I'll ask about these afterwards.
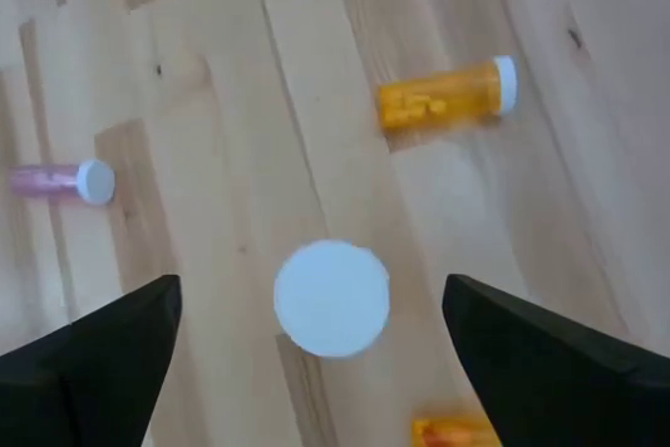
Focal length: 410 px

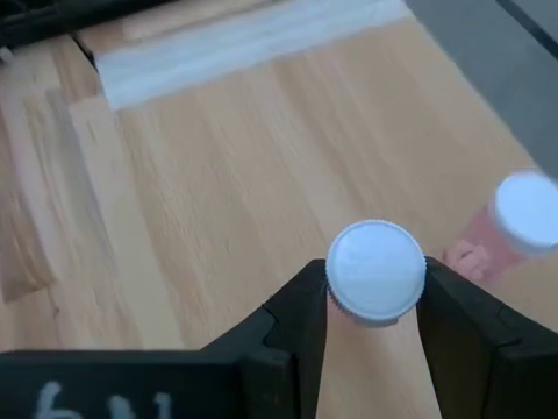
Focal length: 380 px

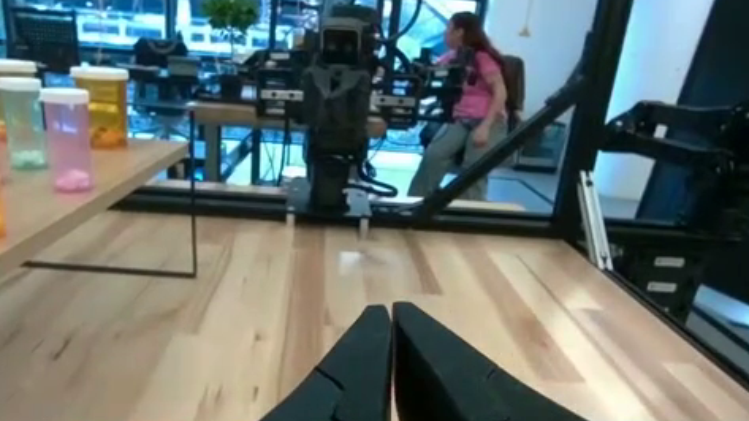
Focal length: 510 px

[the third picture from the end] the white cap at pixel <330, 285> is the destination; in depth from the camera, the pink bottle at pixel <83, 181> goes closer
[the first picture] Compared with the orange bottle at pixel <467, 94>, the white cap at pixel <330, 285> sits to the left in the photo.
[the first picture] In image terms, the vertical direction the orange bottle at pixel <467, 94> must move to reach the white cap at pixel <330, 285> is down.
